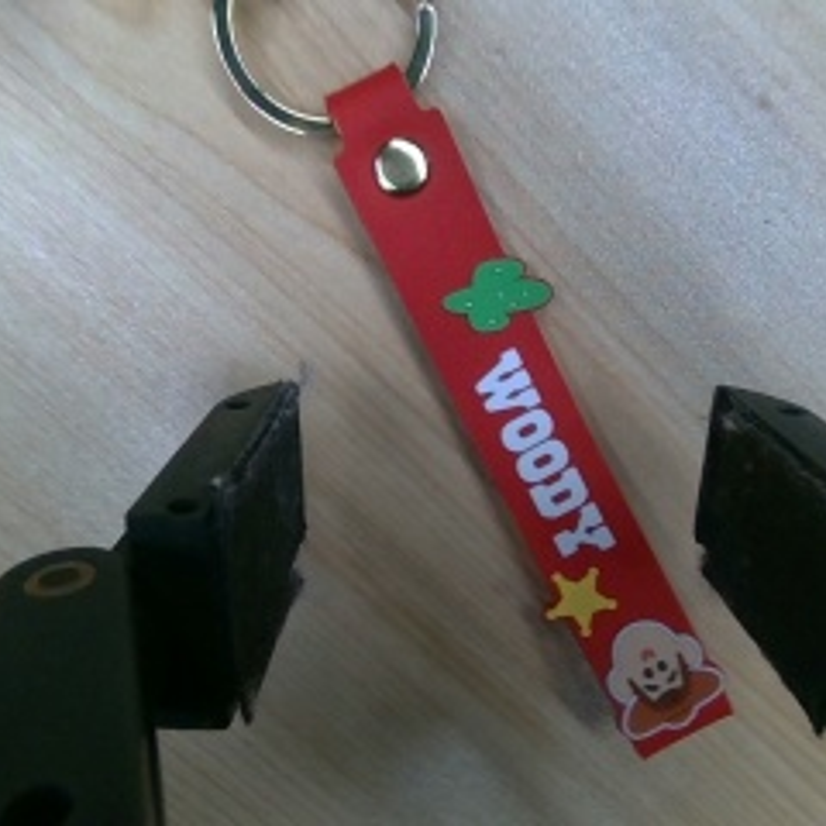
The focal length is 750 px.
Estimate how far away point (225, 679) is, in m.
0.072
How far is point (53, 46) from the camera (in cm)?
10.6
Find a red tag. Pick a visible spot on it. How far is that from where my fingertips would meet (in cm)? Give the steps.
Where the fingertips would meet: pixel (498, 456), depth ≈ 11.2 cm
Red tag: pixel (469, 287), depth ≈ 11.0 cm
Forward = object depth − fingertip depth = 11.0 − 11.2 = -0.2 cm
Right of the fingertips ≈ -0.4 cm
Down from the fingertips ≈ -2.5 cm
Distance = √(forward² + right² + down²) = √((-0.2)² + (-0.4)² + (-2.5)²) = 2.5 cm
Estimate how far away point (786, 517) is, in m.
0.080
